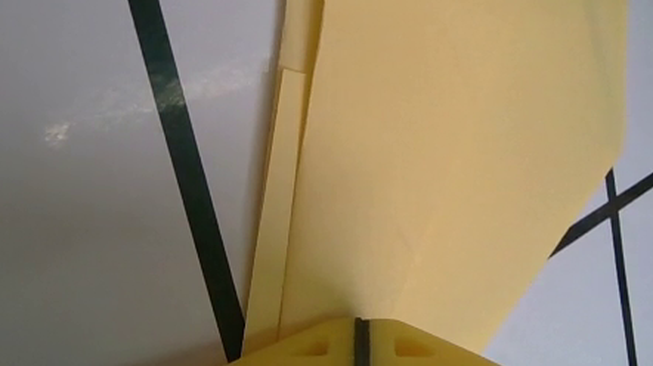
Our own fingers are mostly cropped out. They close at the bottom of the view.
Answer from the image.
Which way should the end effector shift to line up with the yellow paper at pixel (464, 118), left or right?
Right.
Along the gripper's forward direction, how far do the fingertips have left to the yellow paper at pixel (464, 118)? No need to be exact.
3 cm.
